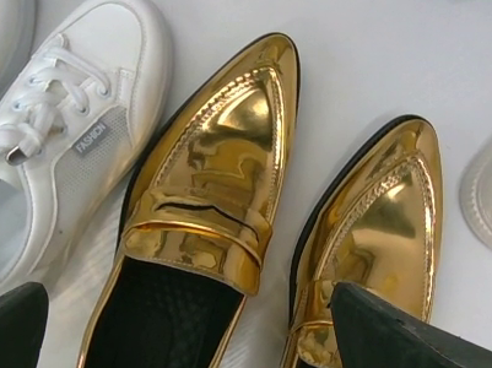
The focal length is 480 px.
Question: Seen from the wrist camera, should the robot steer its gripper right or left to retreat from the sole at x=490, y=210?
Answer: left

Question: Suppose a camera move to centre the sole is too small. Which side of centre will the sole still be on, right or left?
Answer: right

